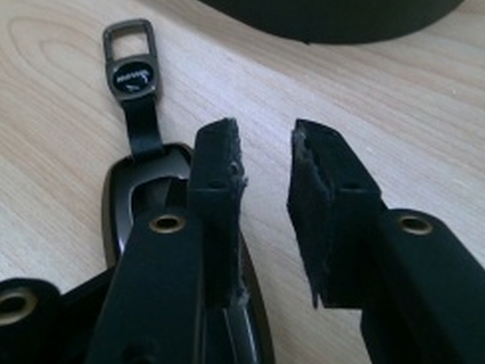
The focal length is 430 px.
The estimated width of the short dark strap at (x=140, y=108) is 11 mm.
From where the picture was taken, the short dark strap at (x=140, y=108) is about 156 mm away.
